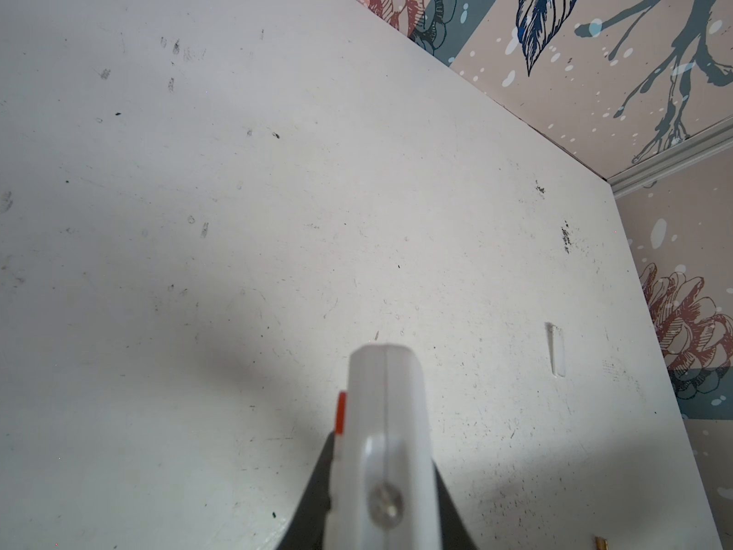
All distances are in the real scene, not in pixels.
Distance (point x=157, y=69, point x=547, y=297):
19.8 inches
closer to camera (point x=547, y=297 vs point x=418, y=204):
Point x=418, y=204
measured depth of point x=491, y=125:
20.0 inches
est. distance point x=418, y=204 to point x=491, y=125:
10.4 inches
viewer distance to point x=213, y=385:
8.0 inches
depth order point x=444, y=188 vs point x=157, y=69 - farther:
Point x=444, y=188
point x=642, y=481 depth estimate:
17.0 inches
